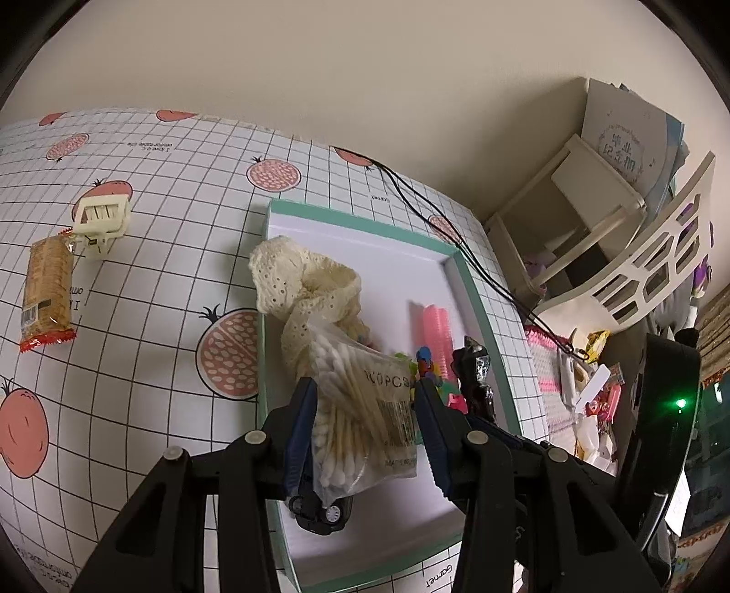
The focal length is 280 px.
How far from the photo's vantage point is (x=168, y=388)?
0.142m

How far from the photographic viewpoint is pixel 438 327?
0.248m

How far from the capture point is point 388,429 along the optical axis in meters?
0.120

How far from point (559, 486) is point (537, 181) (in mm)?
612

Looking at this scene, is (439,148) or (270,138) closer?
(270,138)

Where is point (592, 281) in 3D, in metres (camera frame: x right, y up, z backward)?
(0.323, 0.046, -0.297)

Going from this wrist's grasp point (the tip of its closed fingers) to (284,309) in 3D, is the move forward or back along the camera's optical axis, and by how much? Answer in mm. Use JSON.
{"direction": "forward", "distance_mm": 35}

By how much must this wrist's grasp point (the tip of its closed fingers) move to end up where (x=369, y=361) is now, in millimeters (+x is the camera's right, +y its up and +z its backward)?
(3, 11, -12)

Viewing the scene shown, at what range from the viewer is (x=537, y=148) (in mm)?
412

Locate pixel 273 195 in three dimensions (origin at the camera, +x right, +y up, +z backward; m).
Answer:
(-0.095, 0.125, -0.267)

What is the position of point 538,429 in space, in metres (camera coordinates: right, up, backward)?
(0.231, -0.153, -0.295)

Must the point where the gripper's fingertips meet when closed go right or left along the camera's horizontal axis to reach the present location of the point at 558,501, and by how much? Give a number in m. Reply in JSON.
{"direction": "right", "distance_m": 0.049}

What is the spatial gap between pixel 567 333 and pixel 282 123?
627mm

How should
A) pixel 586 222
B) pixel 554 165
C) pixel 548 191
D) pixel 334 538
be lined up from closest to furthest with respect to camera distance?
pixel 334 538
pixel 586 222
pixel 554 165
pixel 548 191

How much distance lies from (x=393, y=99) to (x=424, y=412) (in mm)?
449

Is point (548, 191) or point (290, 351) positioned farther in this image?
point (548, 191)

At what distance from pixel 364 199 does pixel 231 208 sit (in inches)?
6.76

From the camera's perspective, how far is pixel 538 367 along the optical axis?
0.368 m

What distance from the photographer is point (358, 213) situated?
0.317 m

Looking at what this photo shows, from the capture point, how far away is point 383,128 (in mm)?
390

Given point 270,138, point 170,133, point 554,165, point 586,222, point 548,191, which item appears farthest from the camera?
point 548,191

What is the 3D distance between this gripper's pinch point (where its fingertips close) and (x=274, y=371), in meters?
0.079

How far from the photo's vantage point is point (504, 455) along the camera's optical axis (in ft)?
0.218

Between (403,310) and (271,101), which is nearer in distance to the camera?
(403,310)

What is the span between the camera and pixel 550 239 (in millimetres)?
631

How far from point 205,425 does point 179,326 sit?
2.76 inches

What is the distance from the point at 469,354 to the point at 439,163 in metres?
0.395
